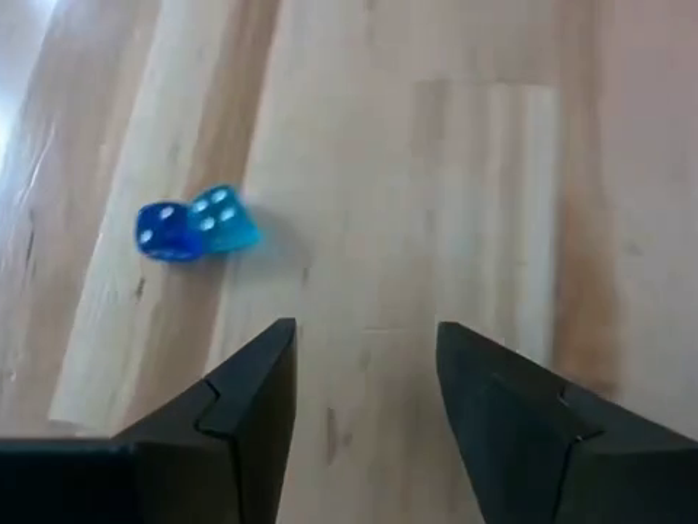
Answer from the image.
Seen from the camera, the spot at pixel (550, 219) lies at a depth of 13.1 cm.
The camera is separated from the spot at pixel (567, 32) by 14.5 cm.
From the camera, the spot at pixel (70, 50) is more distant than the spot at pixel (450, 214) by 3.2 cm.
